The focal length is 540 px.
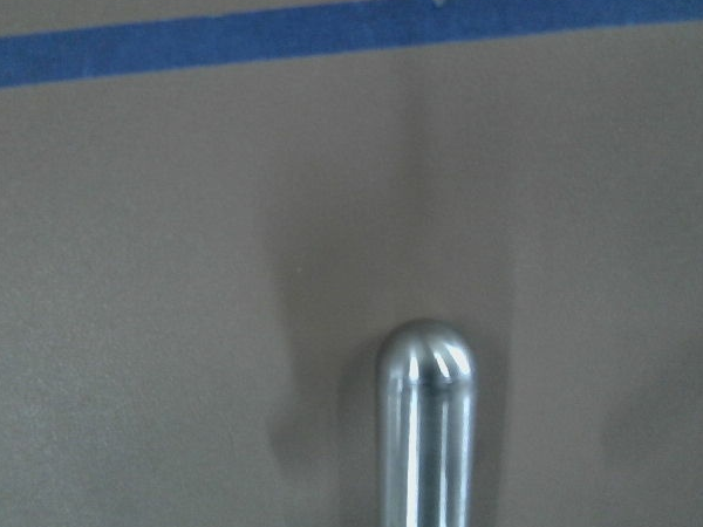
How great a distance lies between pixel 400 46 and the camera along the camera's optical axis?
0.378 ft

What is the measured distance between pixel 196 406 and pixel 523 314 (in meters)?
0.090

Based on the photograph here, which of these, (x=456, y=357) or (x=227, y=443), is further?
(x=227, y=443)

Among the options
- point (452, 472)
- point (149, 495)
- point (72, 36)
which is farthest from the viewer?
point (149, 495)

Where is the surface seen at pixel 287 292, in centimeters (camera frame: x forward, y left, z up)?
(13.5, 1.6, -0.7)

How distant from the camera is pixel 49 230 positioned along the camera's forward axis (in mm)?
128

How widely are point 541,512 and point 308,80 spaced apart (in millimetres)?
142

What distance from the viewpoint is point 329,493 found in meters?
0.160

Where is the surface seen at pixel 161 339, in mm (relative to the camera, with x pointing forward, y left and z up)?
(139, 49, -19)

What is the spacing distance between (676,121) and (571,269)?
4.1 cm

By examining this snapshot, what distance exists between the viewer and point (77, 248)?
5.10 inches

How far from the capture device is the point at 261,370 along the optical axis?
144 millimetres

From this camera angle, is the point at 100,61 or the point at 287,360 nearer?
the point at 100,61

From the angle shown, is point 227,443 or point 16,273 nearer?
point 16,273

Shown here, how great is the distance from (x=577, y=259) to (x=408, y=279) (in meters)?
0.042

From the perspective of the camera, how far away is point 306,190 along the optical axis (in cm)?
12.6

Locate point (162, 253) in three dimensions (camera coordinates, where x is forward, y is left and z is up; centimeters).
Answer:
(13.1, 4.5, 0.2)

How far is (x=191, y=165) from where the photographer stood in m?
0.123

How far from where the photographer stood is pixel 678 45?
0.117 meters

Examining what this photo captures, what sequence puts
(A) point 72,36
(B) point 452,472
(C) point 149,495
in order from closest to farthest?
1. (A) point 72,36
2. (B) point 452,472
3. (C) point 149,495

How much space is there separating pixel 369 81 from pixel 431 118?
16 mm

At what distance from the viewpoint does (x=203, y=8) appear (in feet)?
0.365

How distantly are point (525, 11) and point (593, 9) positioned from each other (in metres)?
0.014
